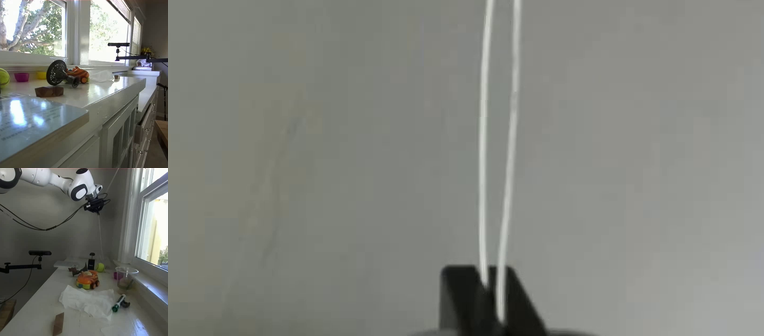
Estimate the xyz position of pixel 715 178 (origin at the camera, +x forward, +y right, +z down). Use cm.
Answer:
(45.0, 13.4, 0.7)

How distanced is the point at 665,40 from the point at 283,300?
271 mm

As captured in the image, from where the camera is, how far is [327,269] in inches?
17.60

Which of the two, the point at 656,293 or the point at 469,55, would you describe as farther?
the point at 469,55

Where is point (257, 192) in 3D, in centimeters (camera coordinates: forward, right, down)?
(45.3, -12.6, 1.4)

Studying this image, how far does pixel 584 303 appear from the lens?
434 millimetres

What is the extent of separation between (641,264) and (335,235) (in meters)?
0.172

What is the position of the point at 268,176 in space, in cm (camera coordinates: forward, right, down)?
(46.2, -12.1, 0.5)

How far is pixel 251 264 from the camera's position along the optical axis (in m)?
0.447

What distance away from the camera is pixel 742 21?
480 millimetres

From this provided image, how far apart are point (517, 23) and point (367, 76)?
3.82 inches

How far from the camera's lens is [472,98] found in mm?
480

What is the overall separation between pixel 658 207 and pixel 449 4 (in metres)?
0.180

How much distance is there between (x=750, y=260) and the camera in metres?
0.435

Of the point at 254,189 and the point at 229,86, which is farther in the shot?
the point at 254,189

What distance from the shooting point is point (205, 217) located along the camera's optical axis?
404 mm

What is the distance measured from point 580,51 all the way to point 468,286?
347 mm

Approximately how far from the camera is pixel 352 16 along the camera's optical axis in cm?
50.6

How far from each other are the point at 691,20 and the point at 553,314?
0.629 ft

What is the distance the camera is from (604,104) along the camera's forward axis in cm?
47.1
